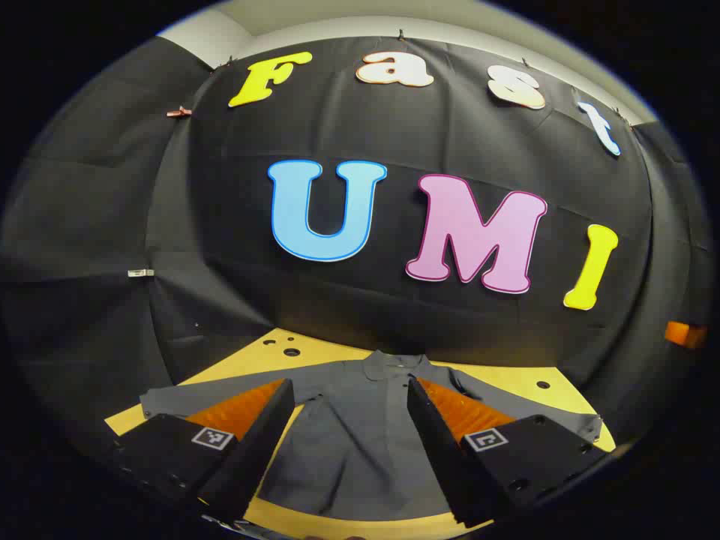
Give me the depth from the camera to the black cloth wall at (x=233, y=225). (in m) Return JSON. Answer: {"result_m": 0.72}
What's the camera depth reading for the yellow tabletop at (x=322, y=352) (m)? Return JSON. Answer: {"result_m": 0.69}
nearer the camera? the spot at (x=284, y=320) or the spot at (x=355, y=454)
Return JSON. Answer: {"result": "spot at (x=355, y=454)"}
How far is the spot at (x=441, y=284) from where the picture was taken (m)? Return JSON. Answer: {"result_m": 0.65}
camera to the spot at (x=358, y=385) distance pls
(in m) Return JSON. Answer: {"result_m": 0.54}
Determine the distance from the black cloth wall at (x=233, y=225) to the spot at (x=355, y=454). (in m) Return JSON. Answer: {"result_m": 0.80}
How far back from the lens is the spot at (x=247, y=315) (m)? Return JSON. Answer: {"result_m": 0.81}
